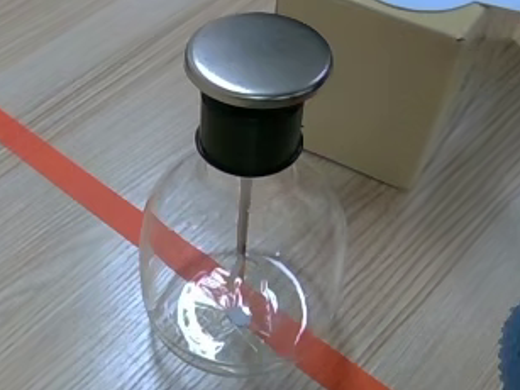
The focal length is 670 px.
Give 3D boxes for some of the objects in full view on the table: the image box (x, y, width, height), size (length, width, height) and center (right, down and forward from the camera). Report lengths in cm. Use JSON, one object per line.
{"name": "clear glass bottle", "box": [141, 14, 205, 361], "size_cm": [8.7, 5.9, 15.6], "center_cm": [-0.7, 1.5, 27.7]}

